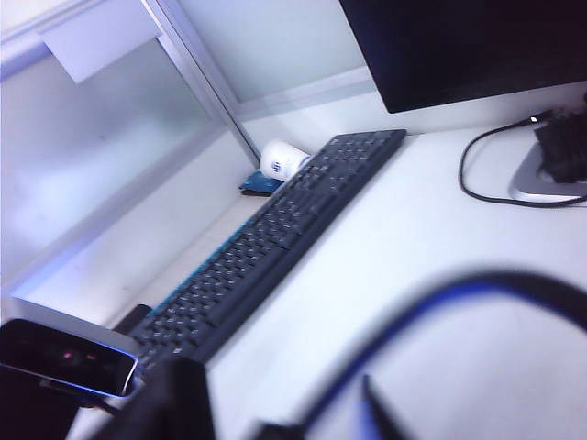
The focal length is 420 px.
Query: Figure out the depth difference between the keyboard at (275, 238) and the closer surface at (511, 323)
No need to be exact. Don't use digits.
Result: two hundred thirty-one millimetres
Query: Could you figure out which of the surface at (316, 286) and the surface at (347, 366) is farther away?
Result: the surface at (316, 286)
Query: Give me the range from the camera to the surface at (325, 150). No need to be exact. Don't use digits.
Result: six hundred eighty-one millimetres
Query: Is it the case that the surface at (112, 232) is closer to the camera than the surface at (510, 49)?
Result: nope
Query: Check: the surface at (127, 65) nearer than 400 millimetres to camera?
Result: nope
